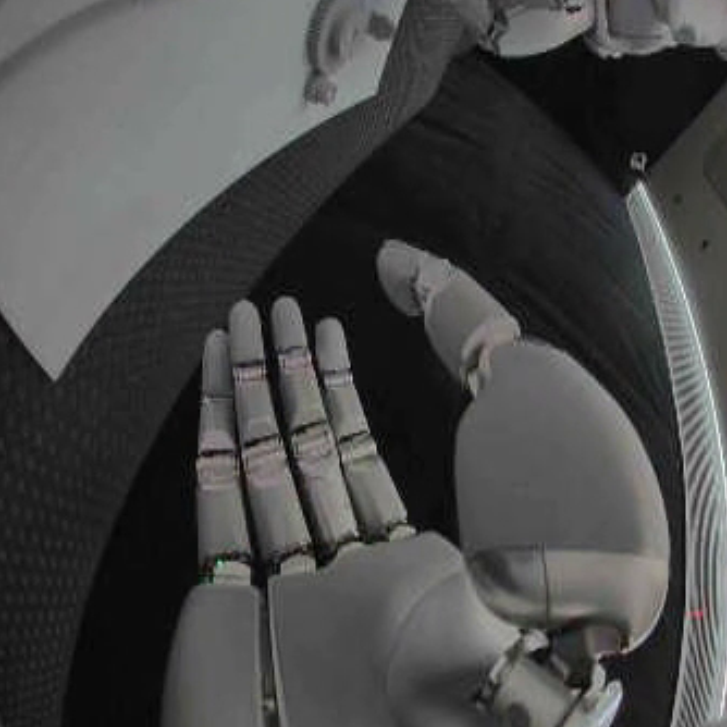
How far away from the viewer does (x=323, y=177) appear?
335 millimetres

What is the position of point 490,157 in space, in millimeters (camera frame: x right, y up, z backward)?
(634, 874, -1296)

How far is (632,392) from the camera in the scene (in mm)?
994

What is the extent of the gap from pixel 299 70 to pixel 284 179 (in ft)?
0.301

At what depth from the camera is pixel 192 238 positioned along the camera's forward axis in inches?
7.14

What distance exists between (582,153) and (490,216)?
183.6 centimetres

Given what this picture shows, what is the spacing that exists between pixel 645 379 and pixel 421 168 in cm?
141.6

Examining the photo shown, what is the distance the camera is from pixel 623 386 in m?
0.994

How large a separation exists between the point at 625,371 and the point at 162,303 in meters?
1.618

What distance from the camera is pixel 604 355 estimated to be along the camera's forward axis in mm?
1020

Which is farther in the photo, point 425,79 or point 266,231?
point 425,79

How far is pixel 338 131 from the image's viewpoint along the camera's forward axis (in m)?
0.304

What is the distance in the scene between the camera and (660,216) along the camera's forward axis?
1.500 metres

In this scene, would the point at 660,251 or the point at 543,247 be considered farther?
the point at 660,251

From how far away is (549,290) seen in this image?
105.7cm

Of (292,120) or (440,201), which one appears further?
(440,201)

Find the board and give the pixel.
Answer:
(101, 109)

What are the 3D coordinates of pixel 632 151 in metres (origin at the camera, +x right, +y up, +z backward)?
(2.378, 1.619, -1.670)
